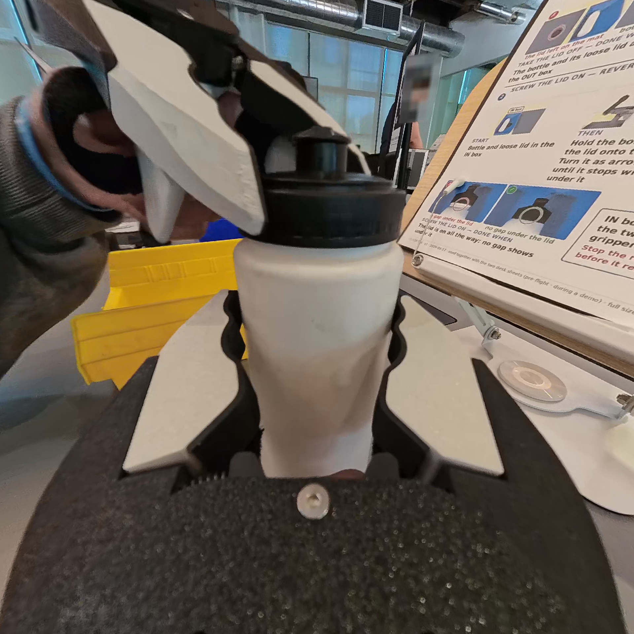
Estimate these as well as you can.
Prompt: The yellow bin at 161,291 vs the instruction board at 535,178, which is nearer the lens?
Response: Closer: the instruction board

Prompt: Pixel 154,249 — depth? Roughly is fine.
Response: I'd say 403 millimeters.

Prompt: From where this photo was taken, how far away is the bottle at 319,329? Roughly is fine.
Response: I'd estimate 96 millimeters.

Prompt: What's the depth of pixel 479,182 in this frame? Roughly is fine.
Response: It's about 251 millimeters away.

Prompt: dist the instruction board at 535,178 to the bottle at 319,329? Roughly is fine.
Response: Roughly 243 millimeters.

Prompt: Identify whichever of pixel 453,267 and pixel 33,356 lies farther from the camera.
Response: Pixel 33,356 is further away.

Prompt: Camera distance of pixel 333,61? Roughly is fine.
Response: Approximately 4650 millimeters.

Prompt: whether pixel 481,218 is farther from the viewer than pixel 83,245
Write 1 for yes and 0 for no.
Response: 1

